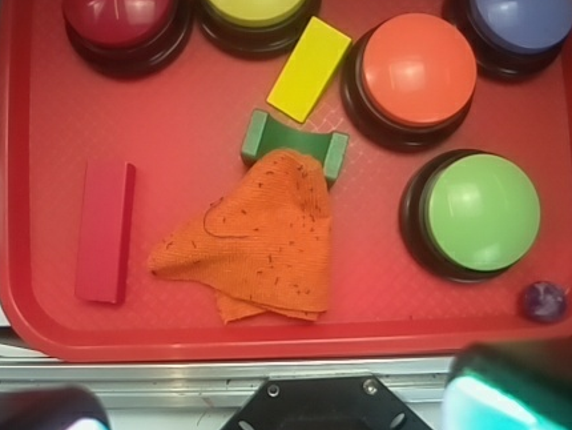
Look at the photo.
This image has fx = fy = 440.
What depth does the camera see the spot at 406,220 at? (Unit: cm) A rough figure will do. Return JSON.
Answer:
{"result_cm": 28}
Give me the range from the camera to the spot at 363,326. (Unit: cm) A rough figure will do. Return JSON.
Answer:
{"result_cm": 28}
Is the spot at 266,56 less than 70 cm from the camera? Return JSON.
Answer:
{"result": true}
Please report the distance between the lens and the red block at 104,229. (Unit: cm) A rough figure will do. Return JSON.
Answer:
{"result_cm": 28}
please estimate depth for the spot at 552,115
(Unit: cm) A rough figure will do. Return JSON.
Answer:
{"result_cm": 31}
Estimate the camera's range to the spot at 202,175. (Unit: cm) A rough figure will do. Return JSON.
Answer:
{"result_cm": 29}
